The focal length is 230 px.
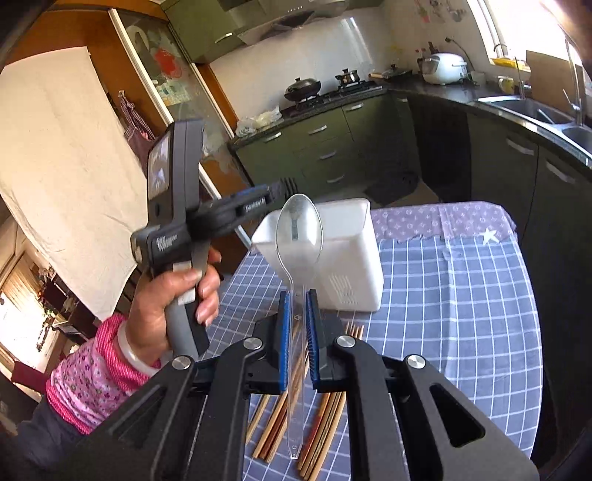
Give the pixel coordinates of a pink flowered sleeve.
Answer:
(88, 373)

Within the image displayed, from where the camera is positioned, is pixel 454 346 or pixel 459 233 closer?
pixel 454 346

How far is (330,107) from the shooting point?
55.93 inches

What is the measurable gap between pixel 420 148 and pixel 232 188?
1347 mm

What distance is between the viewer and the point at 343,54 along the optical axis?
1.515 metres

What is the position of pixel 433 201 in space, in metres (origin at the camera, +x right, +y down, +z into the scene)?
(1.006, -0.311, 1.407)

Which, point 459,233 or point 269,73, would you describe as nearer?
point 459,233

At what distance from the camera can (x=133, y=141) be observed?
0.983 m

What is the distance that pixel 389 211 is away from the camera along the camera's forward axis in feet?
1.511

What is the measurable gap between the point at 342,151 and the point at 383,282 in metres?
1.543

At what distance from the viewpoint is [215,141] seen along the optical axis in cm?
145.4

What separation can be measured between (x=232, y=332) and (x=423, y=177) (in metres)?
1.693

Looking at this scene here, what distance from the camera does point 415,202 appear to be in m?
1.494

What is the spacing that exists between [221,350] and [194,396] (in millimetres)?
357

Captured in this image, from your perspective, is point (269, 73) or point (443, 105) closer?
point (443, 105)

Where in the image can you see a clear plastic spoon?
[300,236]

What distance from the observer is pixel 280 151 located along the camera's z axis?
166.2 centimetres

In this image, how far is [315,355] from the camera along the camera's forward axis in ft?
0.251

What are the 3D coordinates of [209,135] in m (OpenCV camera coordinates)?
(-0.594, -0.763, 1.397)
